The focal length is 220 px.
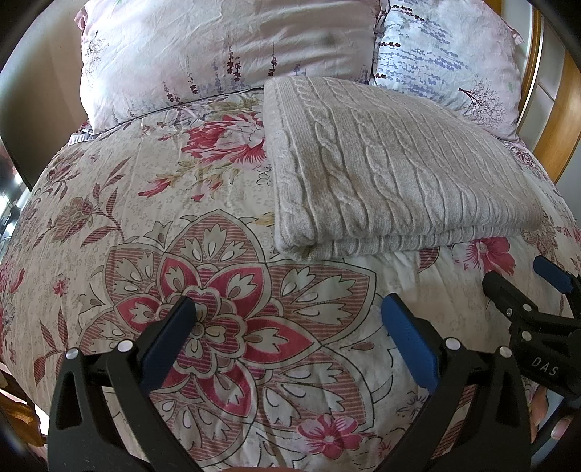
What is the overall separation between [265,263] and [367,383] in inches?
3.37

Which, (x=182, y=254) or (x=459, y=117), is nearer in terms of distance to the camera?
(x=182, y=254)

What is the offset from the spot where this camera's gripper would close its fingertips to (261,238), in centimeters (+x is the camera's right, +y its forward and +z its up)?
(-1.7, 0.5, 3.4)

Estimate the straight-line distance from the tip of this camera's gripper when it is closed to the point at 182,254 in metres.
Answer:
0.072

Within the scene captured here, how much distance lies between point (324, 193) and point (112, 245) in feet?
0.532

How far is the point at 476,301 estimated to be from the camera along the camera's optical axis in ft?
0.344

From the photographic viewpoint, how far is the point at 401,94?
0.611 feet

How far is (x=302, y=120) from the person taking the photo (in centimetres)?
12.8

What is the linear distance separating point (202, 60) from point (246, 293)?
0.990ft

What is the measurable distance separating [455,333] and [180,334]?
14.9cm

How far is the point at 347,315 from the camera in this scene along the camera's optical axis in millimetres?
108

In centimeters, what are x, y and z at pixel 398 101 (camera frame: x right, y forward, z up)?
(10.4, 16.5, 12.9)

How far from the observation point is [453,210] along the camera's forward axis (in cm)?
10.6

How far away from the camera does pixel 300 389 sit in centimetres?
8.6

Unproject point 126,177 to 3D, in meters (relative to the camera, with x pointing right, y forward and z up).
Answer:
(-0.172, 0.183, 0.063)

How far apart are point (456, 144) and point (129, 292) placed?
10.70 inches

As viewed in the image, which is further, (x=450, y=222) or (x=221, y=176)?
(x=221, y=176)

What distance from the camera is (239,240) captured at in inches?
5.33

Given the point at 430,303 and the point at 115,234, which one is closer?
the point at 430,303

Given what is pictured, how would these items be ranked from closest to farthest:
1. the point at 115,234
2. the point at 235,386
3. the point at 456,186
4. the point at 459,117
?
the point at 235,386
the point at 456,186
the point at 115,234
the point at 459,117

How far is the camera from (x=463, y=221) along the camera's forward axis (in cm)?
10.9

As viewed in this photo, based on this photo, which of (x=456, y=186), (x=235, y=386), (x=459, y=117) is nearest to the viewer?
(x=235, y=386)

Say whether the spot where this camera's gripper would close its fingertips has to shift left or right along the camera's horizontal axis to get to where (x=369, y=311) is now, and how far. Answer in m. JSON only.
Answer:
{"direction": "right", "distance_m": 0.043}

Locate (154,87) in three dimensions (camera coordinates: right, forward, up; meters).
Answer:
(-0.198, 0.227, 0.218)

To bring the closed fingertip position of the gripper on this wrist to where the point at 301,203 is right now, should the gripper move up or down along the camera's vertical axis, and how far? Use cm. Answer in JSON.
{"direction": "up", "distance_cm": 5.1}

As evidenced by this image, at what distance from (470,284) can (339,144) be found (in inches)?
5.06

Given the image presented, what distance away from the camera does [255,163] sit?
18.0cm
